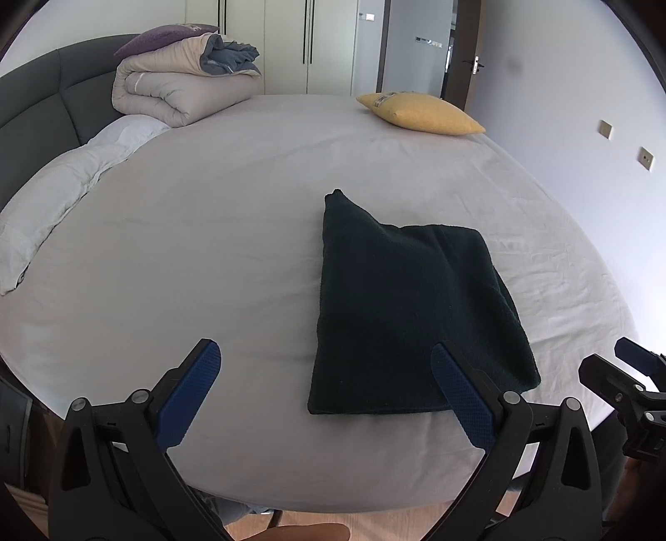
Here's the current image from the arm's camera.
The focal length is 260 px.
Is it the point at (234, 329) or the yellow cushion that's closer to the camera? the point at (234, 329)
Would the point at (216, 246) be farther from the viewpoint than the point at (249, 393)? yep
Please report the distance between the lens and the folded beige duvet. about 28.8 in
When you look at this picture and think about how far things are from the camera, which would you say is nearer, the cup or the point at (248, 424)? I'd need a view that shows the cup, and this one doesn't.
